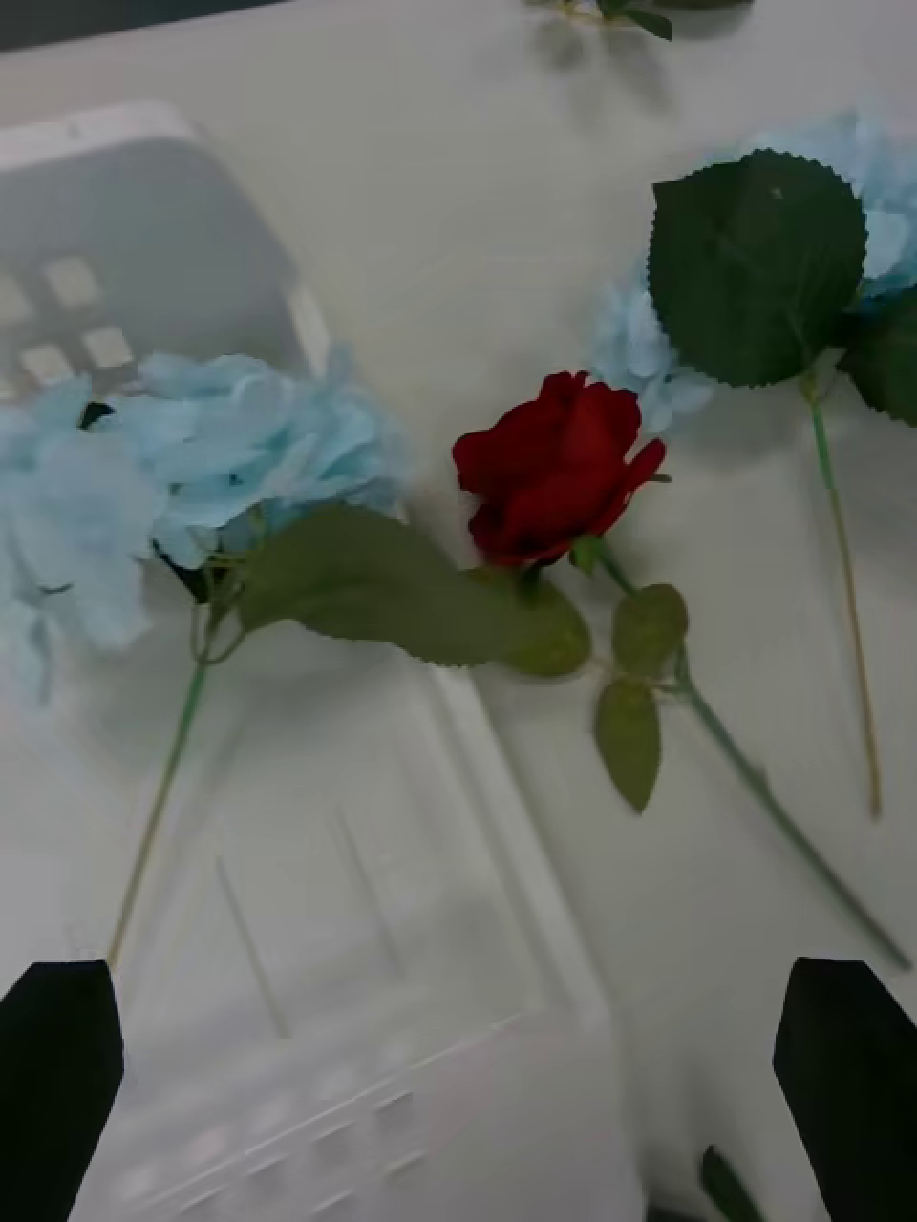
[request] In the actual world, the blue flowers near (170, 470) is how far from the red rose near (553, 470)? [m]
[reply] Just about 0.142 metres.
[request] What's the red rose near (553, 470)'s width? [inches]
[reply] Something like 2.4 inches.
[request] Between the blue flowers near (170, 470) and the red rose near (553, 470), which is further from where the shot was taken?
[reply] It would be the red rose.
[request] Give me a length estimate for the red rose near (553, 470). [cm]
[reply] I'd guess 8.9 centimetres.
